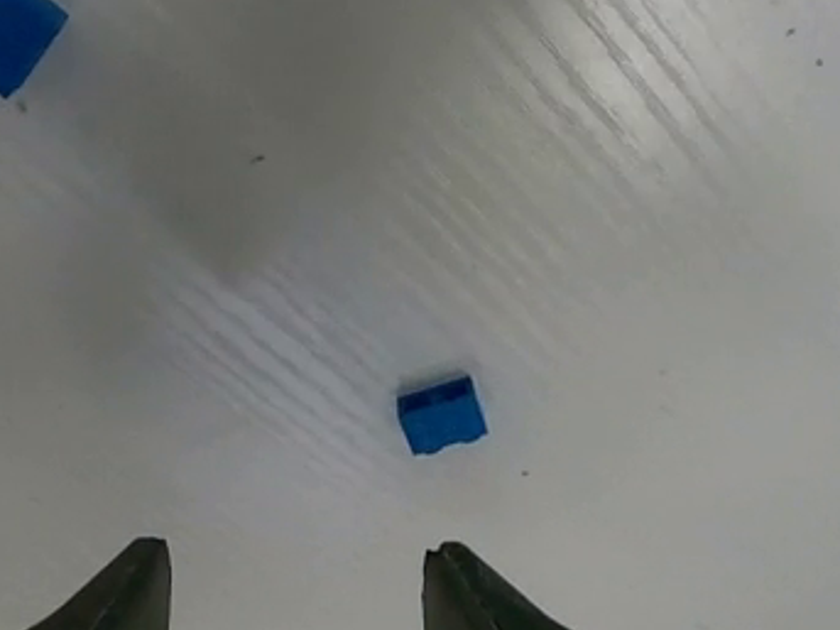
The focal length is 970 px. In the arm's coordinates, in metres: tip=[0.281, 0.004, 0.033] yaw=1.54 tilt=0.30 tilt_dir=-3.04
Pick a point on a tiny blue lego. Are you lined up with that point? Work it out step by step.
Tiny blue lego: pixel (18, 28)
Spot straight below the gripper: (306, 388)
Offset right in the image ≈ -0.045 m
Offset up in the image ≈ 0.070 m
Image right, in the arm's axes = (cos(yaw), sin(yaw)) = (cos(1.54), sin(1.54)) = (0.031, 1.000)
Image up, in the arm's axes = (-sin(yaw), cos(yaw)) = (-1.000, 0.031)
Move = offset right · image right + offset up · image up = -0.045 · (0.031, 1.000) + 0.070 · (-1.000, 0.031) = (-0.071, -0.043) m
New position = tip + move = (0.281, 0.004) + (-0.071, -0.043) = (0.210, -0.039) m
Length of the move = √((-0.071)² + (-0.043)²) = 0.083 m
Lined up (within 0.02 m)? 0.083 ≥ 0.02, so no
